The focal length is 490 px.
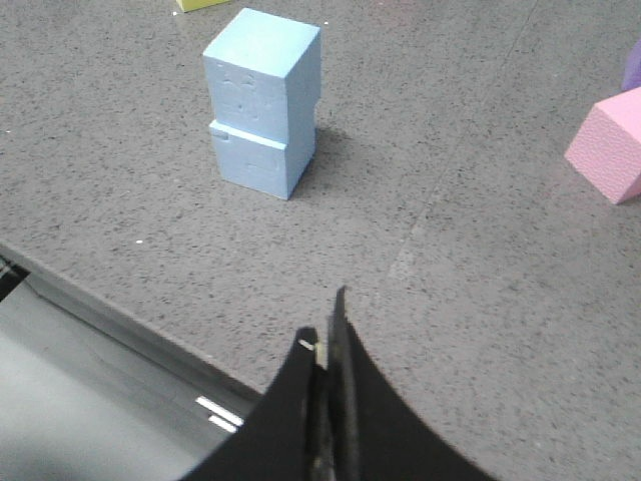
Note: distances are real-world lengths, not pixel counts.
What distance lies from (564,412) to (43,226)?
387 mm

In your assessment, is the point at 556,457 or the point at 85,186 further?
the point at 85,186

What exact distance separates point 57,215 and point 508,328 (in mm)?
346

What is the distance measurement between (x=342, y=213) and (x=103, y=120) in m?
0.237

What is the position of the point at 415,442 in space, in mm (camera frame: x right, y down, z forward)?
(14, 30, 69)

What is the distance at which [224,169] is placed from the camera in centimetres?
39.9

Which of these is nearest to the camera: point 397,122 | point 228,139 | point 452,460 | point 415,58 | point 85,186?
point 452,460

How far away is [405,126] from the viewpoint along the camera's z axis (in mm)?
450

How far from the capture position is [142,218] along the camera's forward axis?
0.388 metres

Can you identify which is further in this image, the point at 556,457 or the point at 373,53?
the point at 373,53

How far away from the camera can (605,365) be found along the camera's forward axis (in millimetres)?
323

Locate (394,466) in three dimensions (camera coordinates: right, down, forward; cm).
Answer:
(1.0, 3.0, 6.3)

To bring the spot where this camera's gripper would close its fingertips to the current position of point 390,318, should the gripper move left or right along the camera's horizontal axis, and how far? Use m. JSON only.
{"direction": "right", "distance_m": 0.047}

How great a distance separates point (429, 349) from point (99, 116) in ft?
1.154

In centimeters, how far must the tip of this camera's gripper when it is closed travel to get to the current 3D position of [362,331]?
22.4

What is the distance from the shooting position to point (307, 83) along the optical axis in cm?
34.6

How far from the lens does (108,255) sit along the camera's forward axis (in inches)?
14.51

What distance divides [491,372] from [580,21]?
428 mm

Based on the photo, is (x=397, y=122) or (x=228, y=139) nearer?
(x=228, y=139)

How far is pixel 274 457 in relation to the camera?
0.217ft

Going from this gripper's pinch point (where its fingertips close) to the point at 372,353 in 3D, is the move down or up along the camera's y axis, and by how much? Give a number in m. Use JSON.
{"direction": "down", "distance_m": 0.050}

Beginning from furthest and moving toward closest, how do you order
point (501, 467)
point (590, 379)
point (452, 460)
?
point (590, 379) > point (501, 467) > point (452, 460)

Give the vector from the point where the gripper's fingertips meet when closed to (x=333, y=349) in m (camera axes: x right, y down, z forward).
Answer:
(0.000, -0.007, -0.016)

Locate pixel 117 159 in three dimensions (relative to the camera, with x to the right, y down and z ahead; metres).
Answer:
(-0.170, -0.059, 0.423)

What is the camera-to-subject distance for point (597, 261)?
36.9 cm

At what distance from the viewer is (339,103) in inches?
18.40

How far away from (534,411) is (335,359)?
262 millimetres
